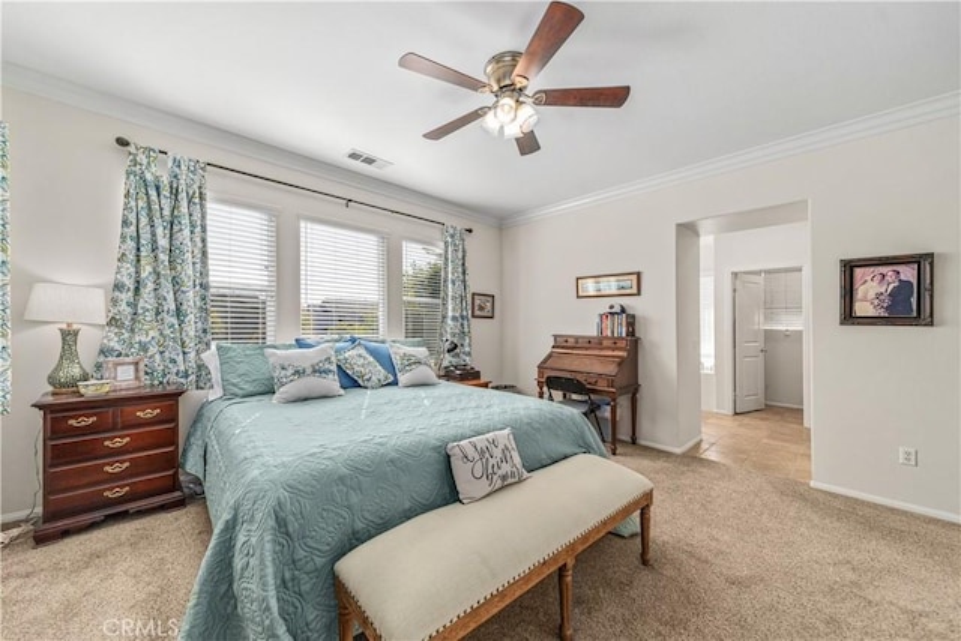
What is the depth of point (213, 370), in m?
2.74
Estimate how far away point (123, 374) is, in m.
2.47
